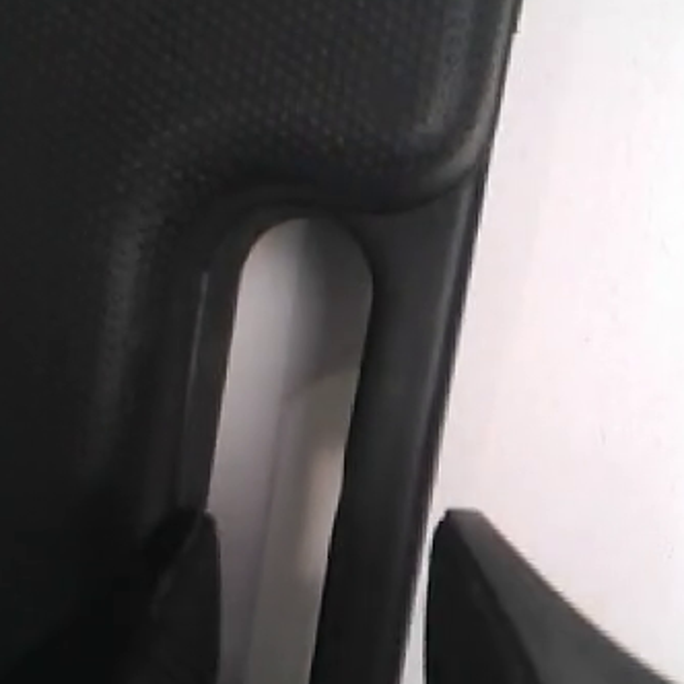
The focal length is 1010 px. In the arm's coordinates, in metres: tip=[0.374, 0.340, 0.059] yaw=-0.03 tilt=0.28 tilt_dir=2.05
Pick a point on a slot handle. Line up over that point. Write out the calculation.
Slot handle: at (295, 476)
Where the gripper would land: (345, 553)
Gap right in the image ≈ -0.013 m
Gap up in the image ≈ 0.002 m
Image right, in the arm's axes = (cos(yaw), sin(yaw)) = (cos(-0.03), sin(-0.03)) = (1.000, -0.030)
Image up, in the arm's axes = (-sin(yaw), cos(yaw)) = (0.030, 1.000)
Move = gap right × image right + gap up × image up = -0.013 × (1.000, -0.030) + 0.002 × (0.030, 1.000) = (-0.013, 0.002) m
Goal = tip + move = (0.374, 0.340) + (-0.013, 0.002) = (0.361, 0.342) m
Length of the move = √((-0.013)² + 0.002²) = 0.013 m
Lined up to begin with (within 0.02 m)? 0.013 < 0.02, so yes
